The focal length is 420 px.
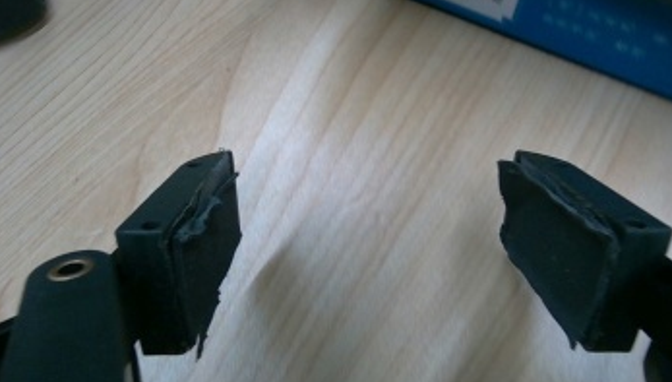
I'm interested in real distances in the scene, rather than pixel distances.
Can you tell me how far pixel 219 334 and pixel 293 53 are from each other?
0.309ft

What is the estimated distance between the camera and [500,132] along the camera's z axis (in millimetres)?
121

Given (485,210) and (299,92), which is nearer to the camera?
(485,210)

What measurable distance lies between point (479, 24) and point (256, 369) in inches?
4.93

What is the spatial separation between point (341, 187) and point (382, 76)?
0.042 meters

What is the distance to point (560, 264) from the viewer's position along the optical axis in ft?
0.246

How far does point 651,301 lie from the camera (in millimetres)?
64

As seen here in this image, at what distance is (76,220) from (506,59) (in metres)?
0.142

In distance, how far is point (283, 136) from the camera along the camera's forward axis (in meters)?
0.130

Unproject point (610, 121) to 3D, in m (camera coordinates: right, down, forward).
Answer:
(0.079, -0.020, 0.118)

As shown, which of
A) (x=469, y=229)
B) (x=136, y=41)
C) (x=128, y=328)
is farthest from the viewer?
(x=136, y=41)

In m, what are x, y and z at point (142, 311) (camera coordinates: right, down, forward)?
(-0.032, 0.020, 0.070)

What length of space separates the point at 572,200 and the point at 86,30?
7.11 inches

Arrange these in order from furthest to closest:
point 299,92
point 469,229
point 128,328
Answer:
point 299,92 → point 469,229 → point 128,328

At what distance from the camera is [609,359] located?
9.1cm

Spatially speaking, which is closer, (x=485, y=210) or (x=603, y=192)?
(x=603, y=192)

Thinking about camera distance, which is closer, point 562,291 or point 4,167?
point 562,291

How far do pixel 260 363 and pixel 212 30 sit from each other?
0.119 meters

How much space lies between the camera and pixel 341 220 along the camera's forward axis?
0.377 feet

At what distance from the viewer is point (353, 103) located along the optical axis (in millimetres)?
133

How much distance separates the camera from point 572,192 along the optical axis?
0.074 metres

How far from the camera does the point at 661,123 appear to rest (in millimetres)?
116

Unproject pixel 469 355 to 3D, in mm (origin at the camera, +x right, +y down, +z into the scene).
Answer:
(31, 38, 96)
